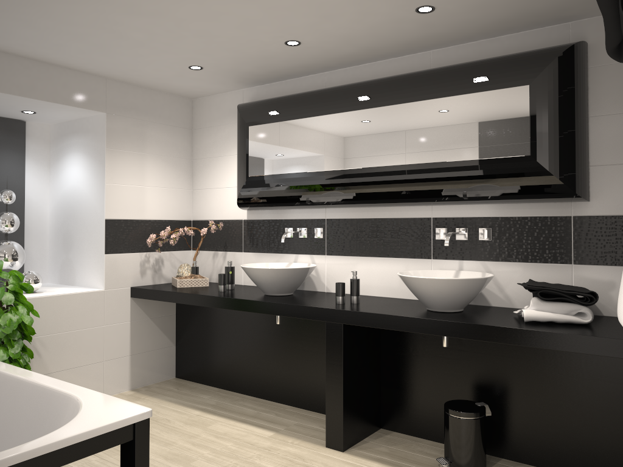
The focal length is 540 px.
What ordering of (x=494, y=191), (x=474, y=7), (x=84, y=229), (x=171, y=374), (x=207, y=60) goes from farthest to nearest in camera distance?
1. (x=171, y=374)
2. (x=84, y=229)
3. (x=207, y=60)
4. (x=494, y=191)
5. (x=474, y=7)

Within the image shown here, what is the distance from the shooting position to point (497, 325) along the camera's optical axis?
2.70 m

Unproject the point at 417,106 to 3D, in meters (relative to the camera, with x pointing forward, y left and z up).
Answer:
(3.39, -0.66, 0.69)

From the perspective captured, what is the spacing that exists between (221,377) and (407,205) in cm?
216

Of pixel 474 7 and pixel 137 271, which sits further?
pixel 137 271

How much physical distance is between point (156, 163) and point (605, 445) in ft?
12.5

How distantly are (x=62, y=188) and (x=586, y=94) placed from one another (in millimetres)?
4034

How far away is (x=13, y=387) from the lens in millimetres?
2400

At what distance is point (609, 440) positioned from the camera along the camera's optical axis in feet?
9.20

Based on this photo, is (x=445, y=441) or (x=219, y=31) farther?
(x=219, y=31)

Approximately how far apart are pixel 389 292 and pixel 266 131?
1.52 m

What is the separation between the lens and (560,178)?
2.93 metres

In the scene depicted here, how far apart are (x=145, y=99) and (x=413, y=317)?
2.99 meters

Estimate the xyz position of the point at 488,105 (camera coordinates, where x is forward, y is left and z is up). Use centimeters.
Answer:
(313, -103, 64)

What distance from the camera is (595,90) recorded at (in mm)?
3038

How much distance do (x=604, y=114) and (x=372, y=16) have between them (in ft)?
4.61

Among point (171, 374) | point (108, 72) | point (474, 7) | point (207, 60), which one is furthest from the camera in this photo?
point (171, 374)

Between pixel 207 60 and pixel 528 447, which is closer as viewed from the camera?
pixel 528 447

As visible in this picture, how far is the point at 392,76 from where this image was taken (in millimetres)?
3630

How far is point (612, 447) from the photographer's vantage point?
2.80 m

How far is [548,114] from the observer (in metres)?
2.95

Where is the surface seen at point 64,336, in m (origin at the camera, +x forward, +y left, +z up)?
(3.97, 1.82, -0.89)

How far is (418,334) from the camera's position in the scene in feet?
11.3
